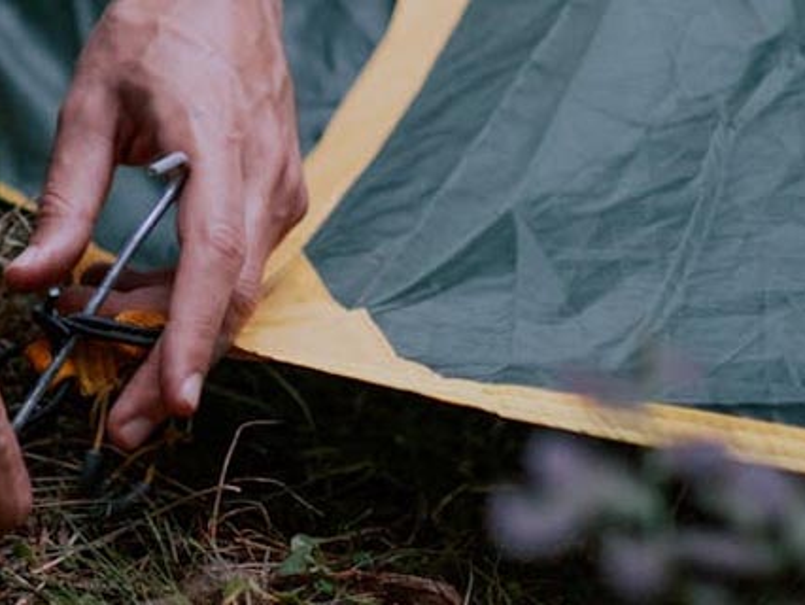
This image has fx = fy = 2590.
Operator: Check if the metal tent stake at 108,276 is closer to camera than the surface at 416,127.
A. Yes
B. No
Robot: A
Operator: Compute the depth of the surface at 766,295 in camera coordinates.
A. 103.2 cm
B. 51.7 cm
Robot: A
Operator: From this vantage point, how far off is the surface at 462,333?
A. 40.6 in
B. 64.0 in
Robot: A
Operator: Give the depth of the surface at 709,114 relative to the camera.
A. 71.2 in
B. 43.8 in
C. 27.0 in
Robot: B
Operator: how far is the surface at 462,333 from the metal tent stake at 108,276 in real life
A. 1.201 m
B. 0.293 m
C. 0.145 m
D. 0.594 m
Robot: C
